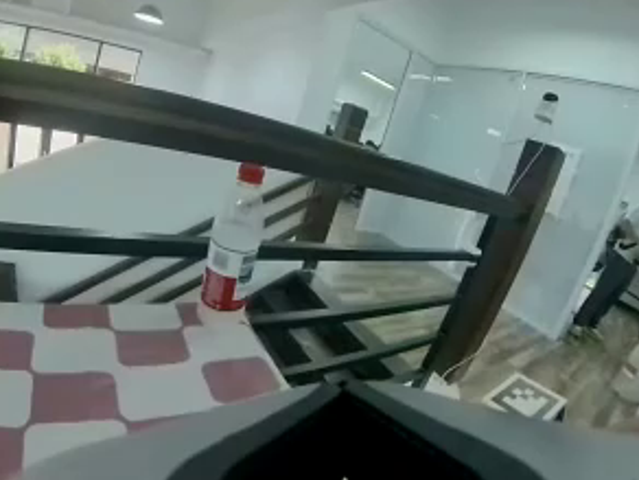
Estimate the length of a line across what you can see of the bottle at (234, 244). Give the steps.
Physical size ≈ 20.5 cm
Endpoints: (223, 313), (247, 166)
Size in pixels = √((247 - 223)² + (313 - 166)²) = 149 px
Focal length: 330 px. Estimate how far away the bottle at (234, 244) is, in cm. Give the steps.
Distance = focal length × physical size / size in pixels = 330 × 20.5 / 149 = 45.4 cm
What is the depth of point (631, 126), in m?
2.425
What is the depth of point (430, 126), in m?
4.197
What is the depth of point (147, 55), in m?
5.055
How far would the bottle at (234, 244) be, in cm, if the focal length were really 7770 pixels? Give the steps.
Distance = focal length × physical size / size in pixels = 7770 × 20.5 / 149 = 1069.0 cm
